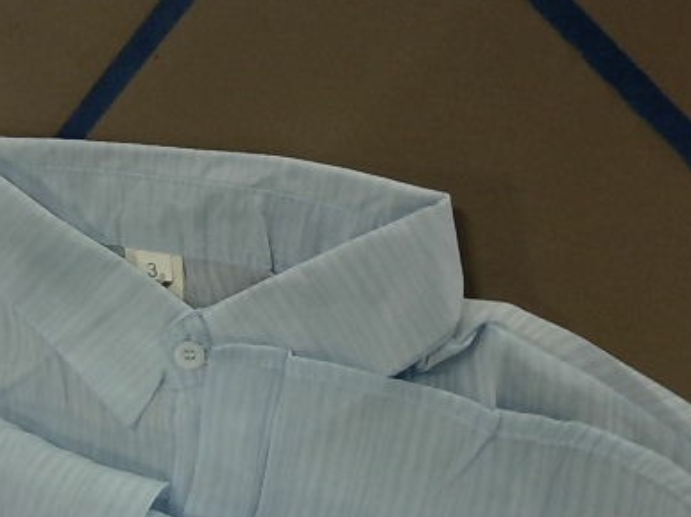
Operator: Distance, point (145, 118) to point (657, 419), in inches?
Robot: 8.3
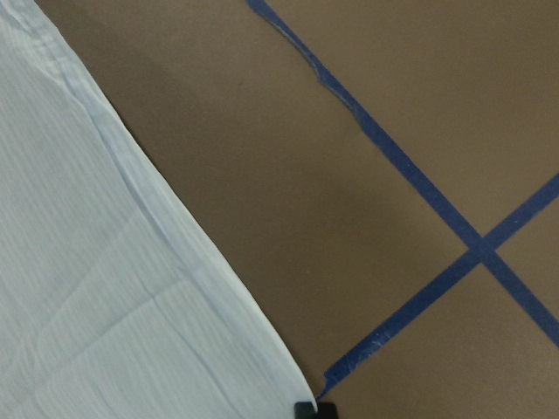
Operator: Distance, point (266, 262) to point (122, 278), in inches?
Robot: 3.6
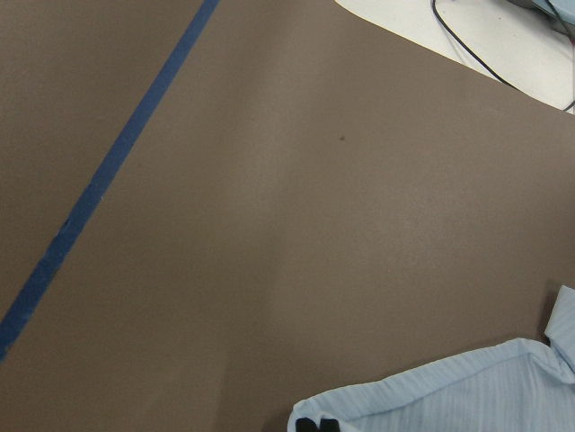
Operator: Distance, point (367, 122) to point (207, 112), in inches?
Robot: 4.3
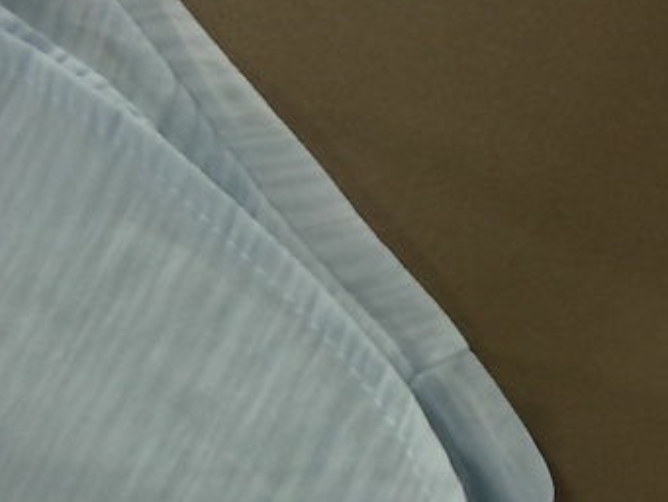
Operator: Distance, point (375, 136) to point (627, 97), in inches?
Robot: 1.9
